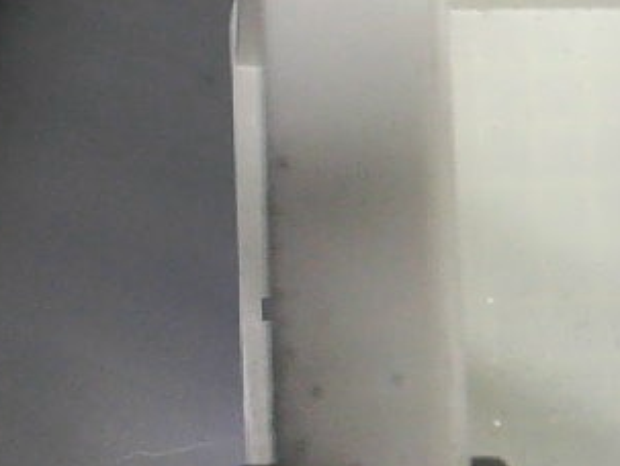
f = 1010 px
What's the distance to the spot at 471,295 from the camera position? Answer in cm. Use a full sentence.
The spot at 471,295 has a depth from the camera of 45.0 cm.
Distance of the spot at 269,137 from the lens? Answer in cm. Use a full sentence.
The distance from the camera to the spot at 269,137 is 9.8 cm.
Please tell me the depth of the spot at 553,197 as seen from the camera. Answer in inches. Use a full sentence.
From the viewpoint of this photo, the spot at 553,197 is 16.1 in away.
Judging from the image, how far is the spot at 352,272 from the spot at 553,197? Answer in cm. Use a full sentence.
Taking depth into account, the spot at 352,272 and the spot at 553,197 are 32.9 cm apart.
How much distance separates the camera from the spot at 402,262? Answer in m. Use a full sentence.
Looking through the camera, the spot at 402,262 is about 0.094 m away.
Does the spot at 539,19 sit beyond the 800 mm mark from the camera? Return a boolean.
false
